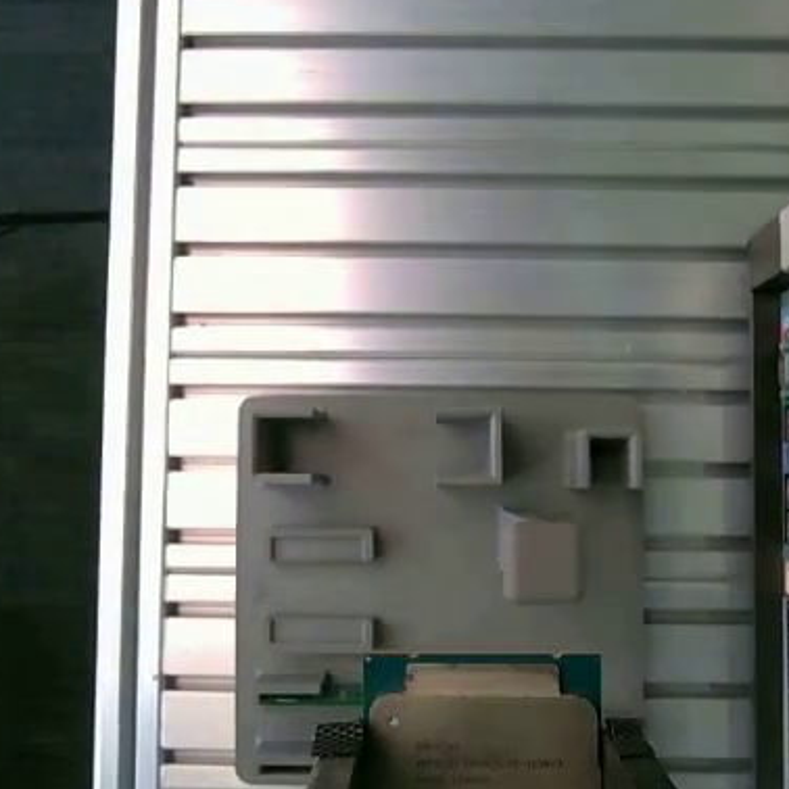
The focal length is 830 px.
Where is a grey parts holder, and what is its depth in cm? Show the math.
Pixel: (416, 522)
Edge pixels: (235, 588), (642, 581)
Size in pixels = √((642 − 235)² + (588 − 581)²) = 407 px
Physical size ≈ 21.8 cm
Distance from the camera = focal length × physical size / size in pixels = 830 × 21.8 / 407 = 44.5 cm
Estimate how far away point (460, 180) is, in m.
0.461
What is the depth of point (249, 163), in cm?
46.4
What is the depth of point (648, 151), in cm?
46.0
